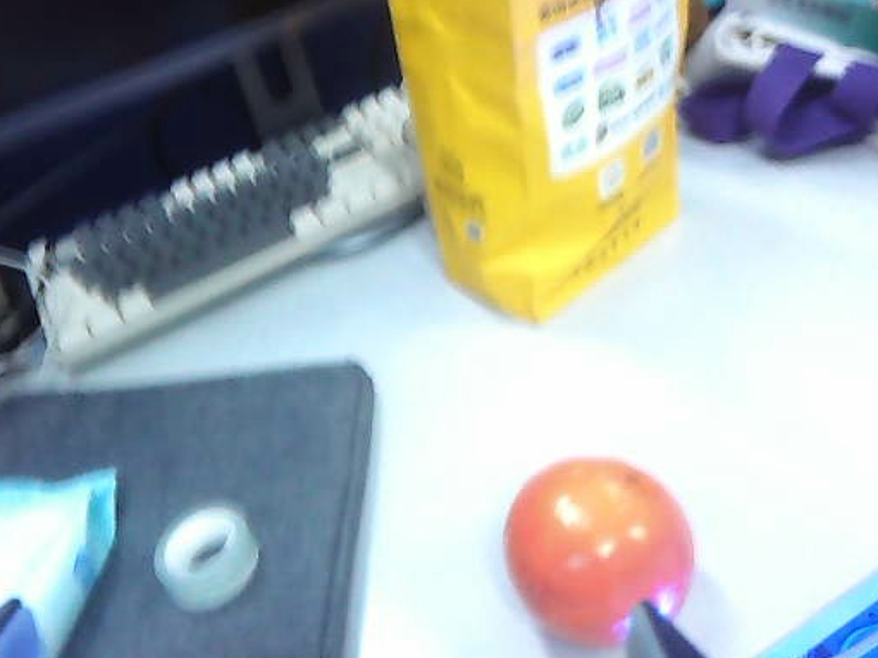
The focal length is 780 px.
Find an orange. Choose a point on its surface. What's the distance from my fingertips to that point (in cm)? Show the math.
Where the fingertips would meet: pixel (327, 611), depth ≈ 9.5 cm
Orange: pixel (596, 546), depth ≈ 29.9 cm
Forward = object depth − fingertip depth = 29.9 − 9.5 = 20.4 cm
Right of the fingertips ≈ 8.3 cm
Down from the fingertips ≈ 5.7 cm
Straight-line distance = √(forward² + right² + down²) = √(20.4² + 8.3² + 5.7²) = 22.7 cm
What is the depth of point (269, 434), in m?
0.451
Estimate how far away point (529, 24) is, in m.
0.381
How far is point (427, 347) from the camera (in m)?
0.517
